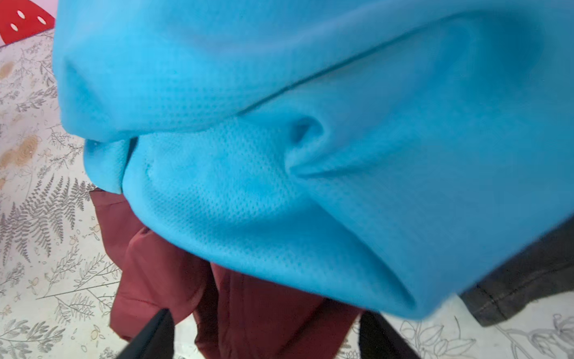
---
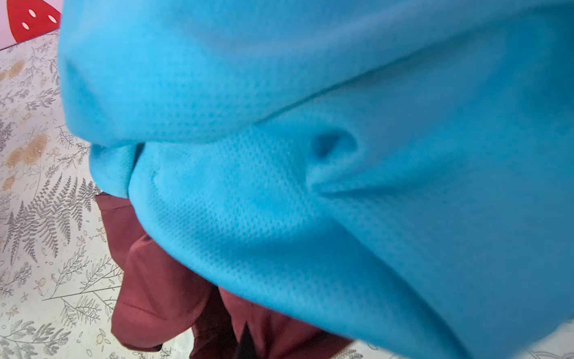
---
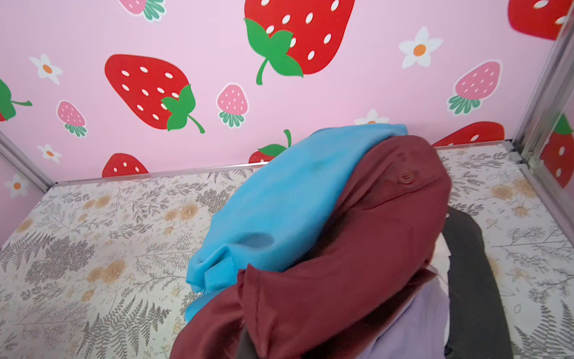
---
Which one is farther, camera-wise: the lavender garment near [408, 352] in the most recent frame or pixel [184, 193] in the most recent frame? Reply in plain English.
Pixel [184, 193] in the most recent frame lies farther out.
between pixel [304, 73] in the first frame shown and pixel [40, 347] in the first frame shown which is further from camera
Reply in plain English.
Pixel [40, 347] in the first frame shown sits farther back.
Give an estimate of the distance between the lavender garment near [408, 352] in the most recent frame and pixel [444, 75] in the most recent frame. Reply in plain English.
Estimated: 16.3 inches.
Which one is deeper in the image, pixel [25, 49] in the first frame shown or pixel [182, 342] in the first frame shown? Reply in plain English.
I'd go with pixel [25, 49] in the first frame shown.
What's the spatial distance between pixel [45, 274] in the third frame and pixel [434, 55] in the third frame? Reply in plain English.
~33.0 inches
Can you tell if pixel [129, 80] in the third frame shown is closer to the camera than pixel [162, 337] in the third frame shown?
No
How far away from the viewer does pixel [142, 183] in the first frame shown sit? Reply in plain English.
Pixel [142, 183] in the first frame shown sits about 4.1 inches away.
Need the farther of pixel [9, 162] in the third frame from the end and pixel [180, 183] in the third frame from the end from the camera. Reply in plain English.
Pixel [9, 162] in the third frame from the end is more distant.
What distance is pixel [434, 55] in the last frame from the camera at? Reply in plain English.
18.2 inches, roughly.
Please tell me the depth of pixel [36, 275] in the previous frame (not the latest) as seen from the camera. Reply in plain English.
11.2 inches or so.
